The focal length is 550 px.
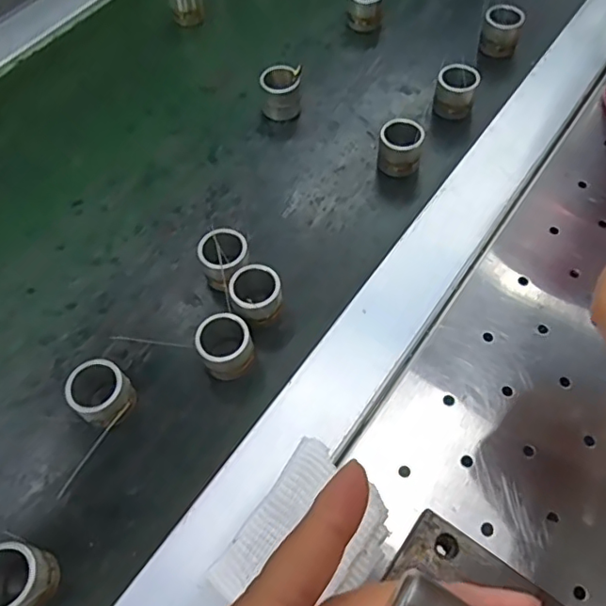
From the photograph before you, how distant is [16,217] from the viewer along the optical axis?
1.052ft

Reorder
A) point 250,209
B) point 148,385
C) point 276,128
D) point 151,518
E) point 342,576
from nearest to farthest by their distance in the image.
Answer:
point 342,576, point 151,518, point 148,385, point 250,209, point 276,128

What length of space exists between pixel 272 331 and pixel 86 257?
0.115 meters

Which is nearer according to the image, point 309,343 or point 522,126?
point 309,343

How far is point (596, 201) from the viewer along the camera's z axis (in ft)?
1.012

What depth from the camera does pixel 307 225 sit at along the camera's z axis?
1.023 feet

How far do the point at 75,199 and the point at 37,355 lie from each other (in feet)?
0.329

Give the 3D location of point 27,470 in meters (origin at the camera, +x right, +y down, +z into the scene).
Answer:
(-0.124, 0.076, 0.249)

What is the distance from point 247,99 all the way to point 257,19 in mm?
96

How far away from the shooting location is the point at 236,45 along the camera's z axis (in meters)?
0.404

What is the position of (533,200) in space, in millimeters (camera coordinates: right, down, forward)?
(128, -57, 307)

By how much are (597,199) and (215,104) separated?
0.788ft

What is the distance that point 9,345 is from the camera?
281mm

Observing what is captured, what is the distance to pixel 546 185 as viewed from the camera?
31.3 cm

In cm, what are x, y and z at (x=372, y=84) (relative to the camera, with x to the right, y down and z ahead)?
(4.6, -14.6, 36.8)

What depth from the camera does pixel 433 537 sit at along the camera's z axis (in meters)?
0.213

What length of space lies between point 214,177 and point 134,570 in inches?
8.37

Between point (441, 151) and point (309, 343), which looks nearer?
point (309, 343)

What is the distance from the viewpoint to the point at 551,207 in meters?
0.306

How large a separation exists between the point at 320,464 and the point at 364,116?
226 millimetres

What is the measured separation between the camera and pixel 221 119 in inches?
13.95

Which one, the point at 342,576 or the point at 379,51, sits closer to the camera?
the point at 342,576

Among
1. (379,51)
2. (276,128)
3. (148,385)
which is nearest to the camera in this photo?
(148,385)
